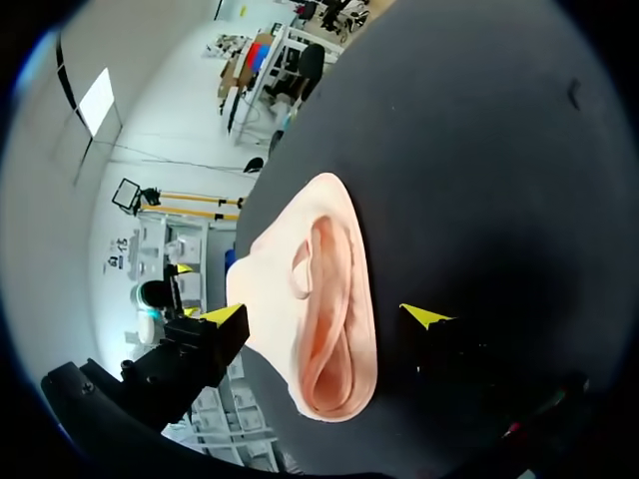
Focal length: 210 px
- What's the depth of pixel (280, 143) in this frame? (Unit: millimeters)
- The camera is 360 mm from pixel (280, 143).
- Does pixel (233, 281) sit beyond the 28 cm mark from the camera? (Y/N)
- Y.
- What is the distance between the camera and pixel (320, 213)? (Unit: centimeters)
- Around 19.0 cm.
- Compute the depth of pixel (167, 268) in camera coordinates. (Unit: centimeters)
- Its depth is about 42.8 cm.
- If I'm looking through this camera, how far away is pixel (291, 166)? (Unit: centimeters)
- Maybe 29.3 cm.
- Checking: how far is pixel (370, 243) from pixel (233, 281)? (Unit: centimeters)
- About 31.4 cm, straight-line.
